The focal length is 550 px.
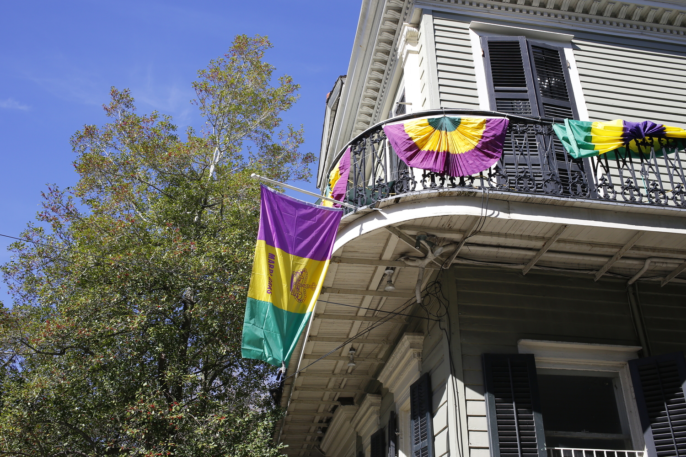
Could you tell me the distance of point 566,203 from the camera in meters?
6.10

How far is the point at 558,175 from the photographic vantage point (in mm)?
6277

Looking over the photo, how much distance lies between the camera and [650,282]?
7.43 metres

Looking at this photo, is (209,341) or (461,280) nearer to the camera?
(461,280)

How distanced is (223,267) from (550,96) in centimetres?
690

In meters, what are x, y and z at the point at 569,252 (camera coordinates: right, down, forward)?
(2.84, 0.30, 6.93)

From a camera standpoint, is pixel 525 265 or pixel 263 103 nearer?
pixel 525 265

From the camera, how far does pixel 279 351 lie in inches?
226

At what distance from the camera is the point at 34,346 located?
418 inches

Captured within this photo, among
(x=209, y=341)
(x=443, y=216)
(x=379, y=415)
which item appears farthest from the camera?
(x=209, y=341)

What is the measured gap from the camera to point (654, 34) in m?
9.78

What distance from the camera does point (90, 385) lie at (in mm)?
10305

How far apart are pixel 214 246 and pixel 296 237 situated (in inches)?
219

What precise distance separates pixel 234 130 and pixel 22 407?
999 centimetres

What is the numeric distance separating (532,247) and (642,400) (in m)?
2.12

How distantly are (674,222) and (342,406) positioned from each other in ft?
22.9

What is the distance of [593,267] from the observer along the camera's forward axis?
723 cm

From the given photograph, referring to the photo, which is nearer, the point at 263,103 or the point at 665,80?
the point at 665,80

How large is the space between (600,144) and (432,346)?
322 cm

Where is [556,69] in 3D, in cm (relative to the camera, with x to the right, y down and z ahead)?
(342, -254, 884)

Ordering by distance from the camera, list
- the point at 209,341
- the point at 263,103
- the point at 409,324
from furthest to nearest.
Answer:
1. the point at 263,103
2. the point at 209,341
3. the point at 409,324

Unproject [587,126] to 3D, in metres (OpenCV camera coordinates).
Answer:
(2.94, -1.22, 6.63)

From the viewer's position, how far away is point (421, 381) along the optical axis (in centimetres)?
708
